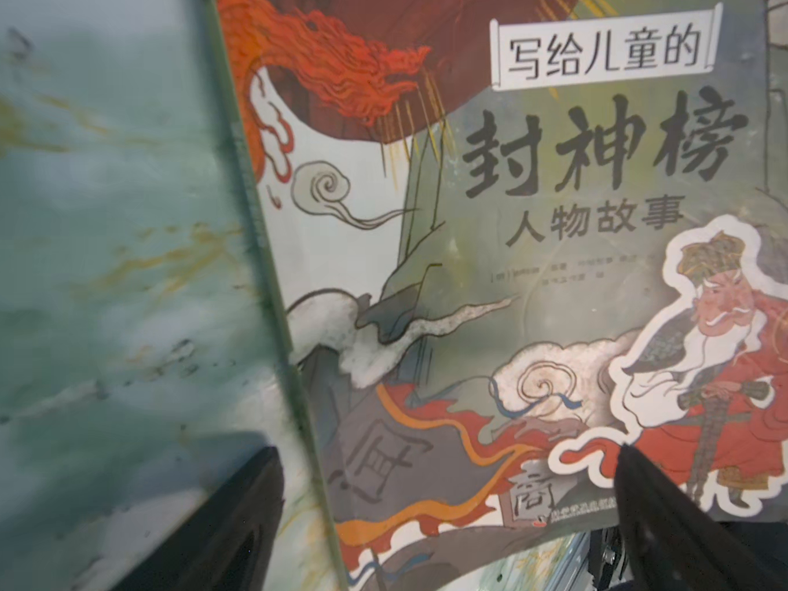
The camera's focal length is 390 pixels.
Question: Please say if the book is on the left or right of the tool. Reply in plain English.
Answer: With respect to the fingers, the book is located on the right.

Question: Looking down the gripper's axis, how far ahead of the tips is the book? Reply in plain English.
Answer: The remaining forward travel before the fingers are even with the book is 3.2 cm.

